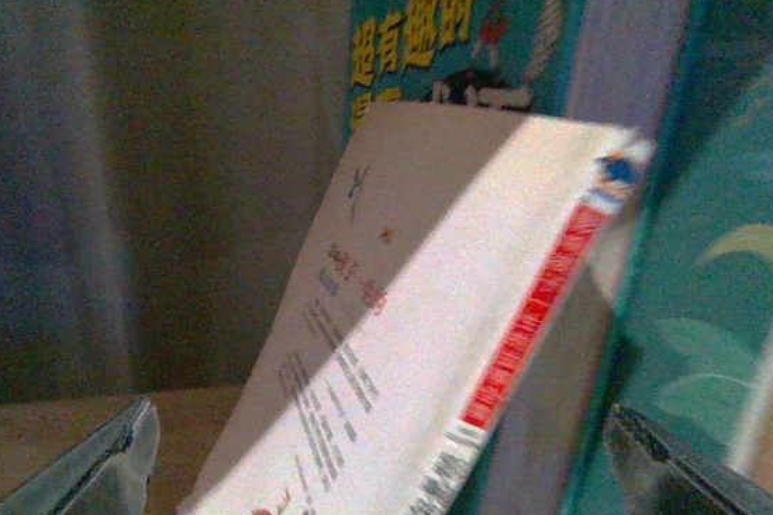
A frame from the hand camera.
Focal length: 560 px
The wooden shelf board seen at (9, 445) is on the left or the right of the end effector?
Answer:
Should be left.
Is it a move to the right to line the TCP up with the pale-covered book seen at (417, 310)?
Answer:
yes
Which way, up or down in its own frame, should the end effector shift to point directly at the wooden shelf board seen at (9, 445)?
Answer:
Go down.
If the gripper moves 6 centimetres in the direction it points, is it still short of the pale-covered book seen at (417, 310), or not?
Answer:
no
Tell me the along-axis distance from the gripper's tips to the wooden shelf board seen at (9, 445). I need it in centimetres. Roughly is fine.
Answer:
Close to 17 centimetres.
